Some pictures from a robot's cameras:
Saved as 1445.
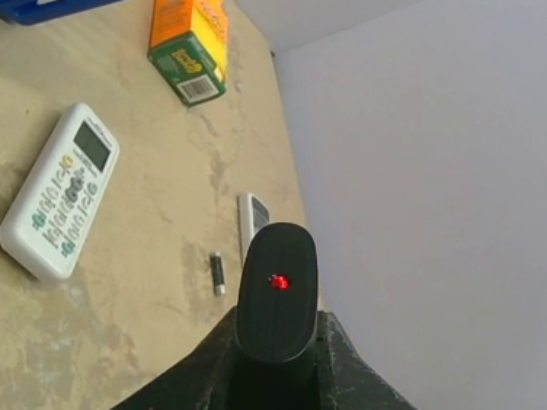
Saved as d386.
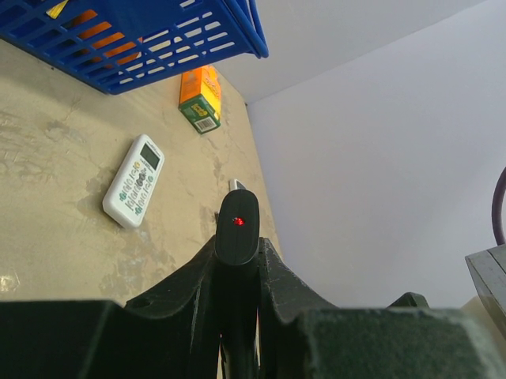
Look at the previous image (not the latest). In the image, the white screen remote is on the left.
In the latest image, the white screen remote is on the left.
